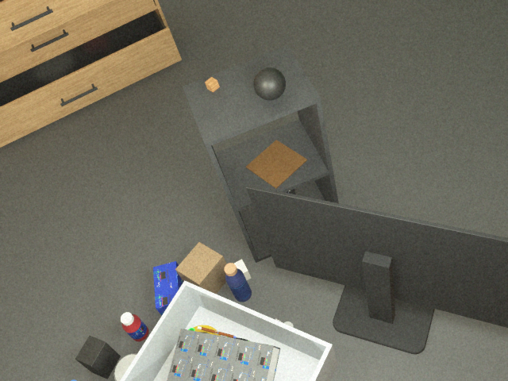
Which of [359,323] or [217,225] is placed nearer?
[359,323]

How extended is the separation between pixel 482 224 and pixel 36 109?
4.900 ft

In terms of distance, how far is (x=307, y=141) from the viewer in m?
1.427

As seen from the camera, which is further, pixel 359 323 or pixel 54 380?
pixel 54 380

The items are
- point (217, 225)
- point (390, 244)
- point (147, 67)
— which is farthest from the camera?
point (147, 67)

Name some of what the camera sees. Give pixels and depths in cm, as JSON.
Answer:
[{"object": "ball", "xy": [269, 83], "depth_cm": 114.8}, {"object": "tile", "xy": [276, 163], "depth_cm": 140.2}]

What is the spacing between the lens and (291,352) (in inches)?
53.85

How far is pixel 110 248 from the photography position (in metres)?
1.680

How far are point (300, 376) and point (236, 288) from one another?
0.851ft

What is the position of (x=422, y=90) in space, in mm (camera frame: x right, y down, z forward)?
(526, -313, 1786)

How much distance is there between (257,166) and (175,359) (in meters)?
0.494

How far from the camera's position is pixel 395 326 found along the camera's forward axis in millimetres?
1343

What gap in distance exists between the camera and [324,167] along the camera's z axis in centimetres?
136.7

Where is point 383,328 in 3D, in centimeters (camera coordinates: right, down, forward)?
(30.5, 32.4, 134.6)

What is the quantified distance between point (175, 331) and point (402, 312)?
0.556 m

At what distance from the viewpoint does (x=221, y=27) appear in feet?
7.245

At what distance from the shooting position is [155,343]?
1.358 m

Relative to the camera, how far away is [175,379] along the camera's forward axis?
126.4cm
